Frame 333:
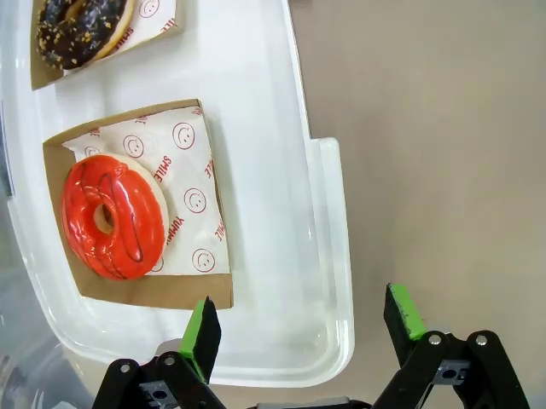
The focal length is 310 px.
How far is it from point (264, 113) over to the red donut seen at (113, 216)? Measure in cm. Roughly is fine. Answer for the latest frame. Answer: 12
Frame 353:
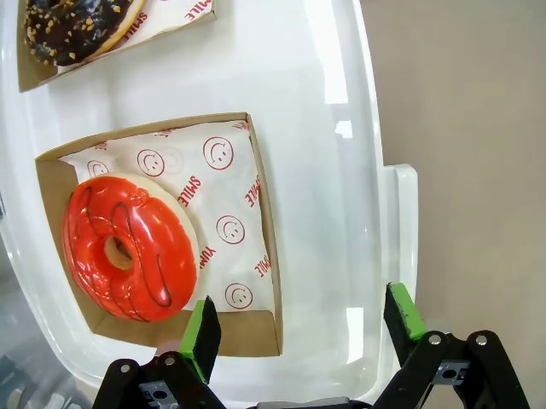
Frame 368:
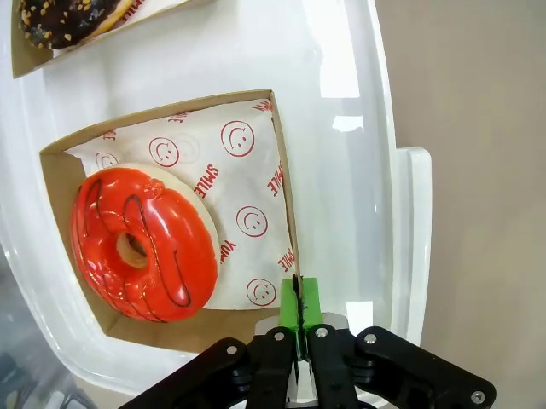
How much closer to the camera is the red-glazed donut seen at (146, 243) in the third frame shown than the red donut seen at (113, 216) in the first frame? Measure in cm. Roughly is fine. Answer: 4
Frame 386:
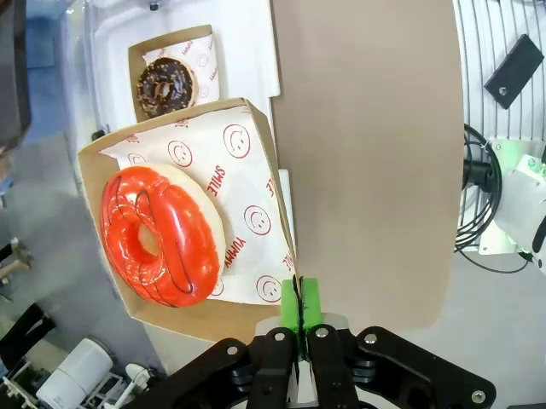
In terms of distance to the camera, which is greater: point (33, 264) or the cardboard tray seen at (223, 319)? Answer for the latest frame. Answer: point (33, 264)
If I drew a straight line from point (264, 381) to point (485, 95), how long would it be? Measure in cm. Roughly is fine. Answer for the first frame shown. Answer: 26
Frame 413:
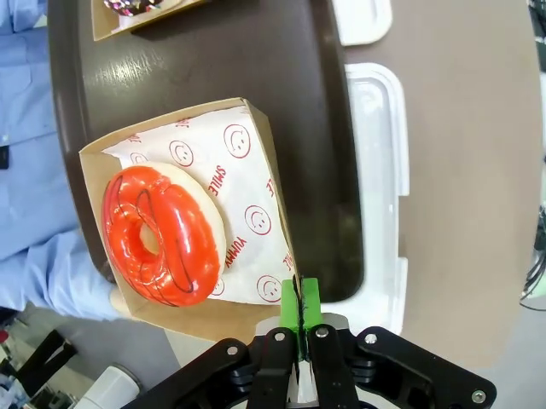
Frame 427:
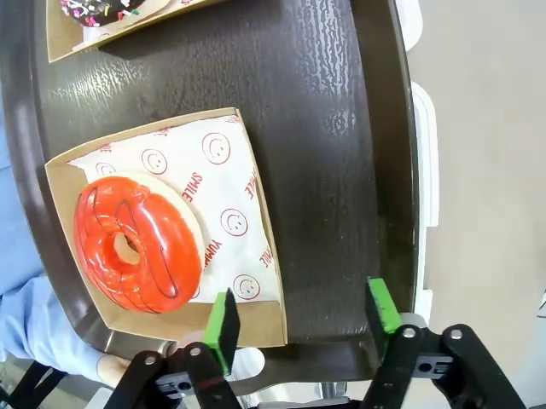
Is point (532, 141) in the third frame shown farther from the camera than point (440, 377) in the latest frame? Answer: yes
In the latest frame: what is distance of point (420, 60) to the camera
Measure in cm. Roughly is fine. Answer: 31
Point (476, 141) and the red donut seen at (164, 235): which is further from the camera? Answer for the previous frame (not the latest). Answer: point (476, 141)
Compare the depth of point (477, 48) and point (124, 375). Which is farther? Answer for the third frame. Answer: point (124, 375)
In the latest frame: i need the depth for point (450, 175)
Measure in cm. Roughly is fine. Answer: 35
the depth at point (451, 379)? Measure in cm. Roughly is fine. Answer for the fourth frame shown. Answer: 7
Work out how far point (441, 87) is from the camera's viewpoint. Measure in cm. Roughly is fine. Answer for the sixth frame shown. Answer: 31
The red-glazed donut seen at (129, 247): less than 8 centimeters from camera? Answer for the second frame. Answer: no
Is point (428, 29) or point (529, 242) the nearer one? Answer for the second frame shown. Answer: point (428, 29)
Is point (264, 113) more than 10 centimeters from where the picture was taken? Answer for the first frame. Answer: yes
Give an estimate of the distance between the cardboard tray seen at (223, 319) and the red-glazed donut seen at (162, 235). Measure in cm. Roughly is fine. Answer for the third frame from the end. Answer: 8
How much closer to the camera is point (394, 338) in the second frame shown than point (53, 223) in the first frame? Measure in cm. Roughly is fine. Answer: 12
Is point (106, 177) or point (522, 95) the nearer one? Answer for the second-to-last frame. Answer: point (106, 177)
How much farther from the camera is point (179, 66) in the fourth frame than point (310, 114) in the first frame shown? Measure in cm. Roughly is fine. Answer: 19
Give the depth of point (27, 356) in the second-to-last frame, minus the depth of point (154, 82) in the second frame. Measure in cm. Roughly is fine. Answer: 334
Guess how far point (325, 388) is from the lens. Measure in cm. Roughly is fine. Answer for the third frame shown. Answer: 7
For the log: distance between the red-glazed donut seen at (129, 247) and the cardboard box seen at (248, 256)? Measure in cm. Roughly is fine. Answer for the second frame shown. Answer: 7
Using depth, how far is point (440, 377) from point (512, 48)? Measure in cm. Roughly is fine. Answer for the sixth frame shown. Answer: 41
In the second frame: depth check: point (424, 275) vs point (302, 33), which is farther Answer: point (424, 275)
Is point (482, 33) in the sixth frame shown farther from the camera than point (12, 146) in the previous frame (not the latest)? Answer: no
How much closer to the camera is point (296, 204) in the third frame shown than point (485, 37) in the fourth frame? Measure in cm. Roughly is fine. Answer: 24
